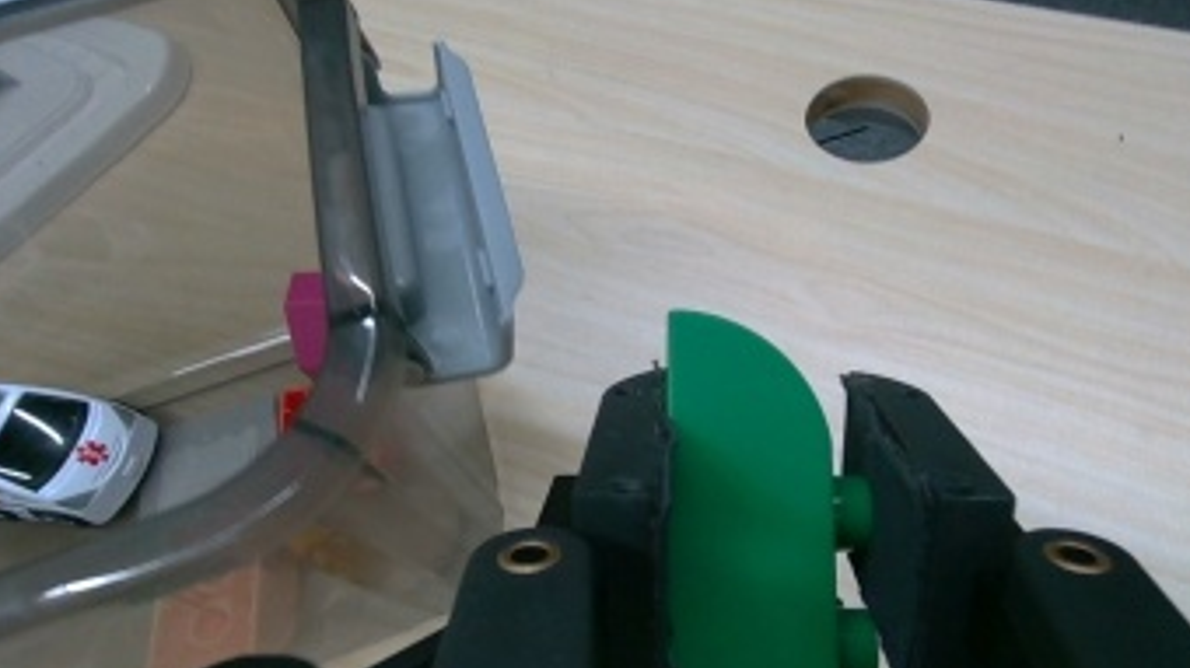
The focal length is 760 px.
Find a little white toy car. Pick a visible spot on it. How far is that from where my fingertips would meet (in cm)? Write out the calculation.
Where the fingertips would meet: at (755, 428), depth ≈ 11.2 cm
Little white toy car: at (54, 445), depth ≈ 24.3 cm
Ahead = object depth − fingertip depth = 24.3 − 11.2 = 13.1 cm
Right of the fingertips ≈ -21.5 cm
Down from the fingertips ≈ 1.3 cm
Straight-line distance = √(ahead² + right² + down²) = √(13.1² + (-21.5)² + 1.3²) = 25.2 cm
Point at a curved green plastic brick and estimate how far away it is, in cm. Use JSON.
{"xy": [750, 540], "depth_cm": 8.5}
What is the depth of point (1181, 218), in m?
0.273
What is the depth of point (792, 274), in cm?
28.0
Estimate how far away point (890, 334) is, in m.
0.264
